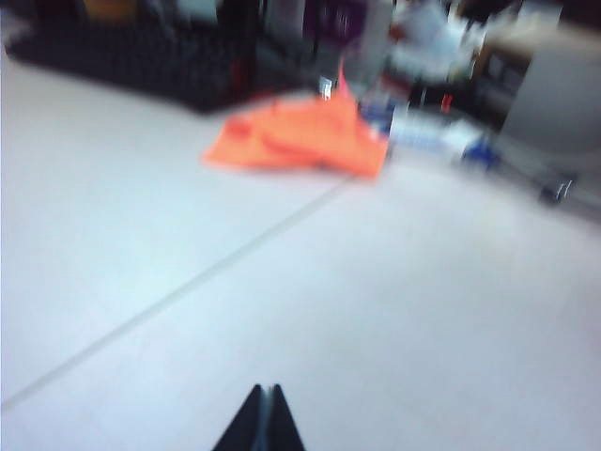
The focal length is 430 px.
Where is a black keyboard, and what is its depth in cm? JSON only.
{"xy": [199, 66], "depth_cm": 61.9}
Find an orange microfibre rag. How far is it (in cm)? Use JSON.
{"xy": [315, 132], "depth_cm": 53.1}
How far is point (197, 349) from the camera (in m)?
0.316
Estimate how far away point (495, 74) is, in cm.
60.1
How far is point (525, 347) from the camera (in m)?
0.352
